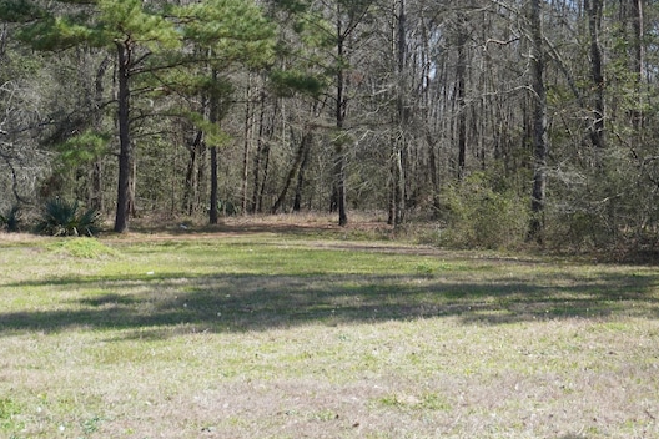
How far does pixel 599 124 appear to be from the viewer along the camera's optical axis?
69.6ft

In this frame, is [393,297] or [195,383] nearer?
[195,383]

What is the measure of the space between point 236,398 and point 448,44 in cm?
3218

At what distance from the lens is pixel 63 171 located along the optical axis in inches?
1100

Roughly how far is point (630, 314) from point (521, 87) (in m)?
12.5

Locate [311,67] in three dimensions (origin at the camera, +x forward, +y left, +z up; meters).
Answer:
(35.44, 0.80, 6.75)

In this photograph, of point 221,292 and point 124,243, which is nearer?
point 221,292

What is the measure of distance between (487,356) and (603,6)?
1976cm

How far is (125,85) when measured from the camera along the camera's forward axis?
28.1 metres

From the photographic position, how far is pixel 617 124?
20.0 metres

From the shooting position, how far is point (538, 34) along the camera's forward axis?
21.9 meters

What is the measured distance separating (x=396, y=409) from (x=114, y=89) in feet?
108

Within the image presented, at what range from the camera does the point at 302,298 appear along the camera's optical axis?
39.5 feet

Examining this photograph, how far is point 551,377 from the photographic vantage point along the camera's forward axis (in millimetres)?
6686

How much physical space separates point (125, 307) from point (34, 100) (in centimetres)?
2249

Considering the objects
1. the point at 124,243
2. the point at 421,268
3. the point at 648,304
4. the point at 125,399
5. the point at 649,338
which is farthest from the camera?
the point at 124,243

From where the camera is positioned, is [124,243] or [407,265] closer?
[407,265]

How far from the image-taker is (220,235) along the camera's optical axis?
100 ft

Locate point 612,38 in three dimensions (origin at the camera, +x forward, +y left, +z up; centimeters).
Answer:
(2174, -774, 497)

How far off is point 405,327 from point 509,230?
543 inches

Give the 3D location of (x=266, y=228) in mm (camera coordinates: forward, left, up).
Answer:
(33431, 2647, -394)

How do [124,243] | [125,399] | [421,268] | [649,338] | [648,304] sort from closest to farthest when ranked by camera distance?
[125,399], [649,338], [648,304], [421,268], [124,243]

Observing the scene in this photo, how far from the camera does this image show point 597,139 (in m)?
20.5
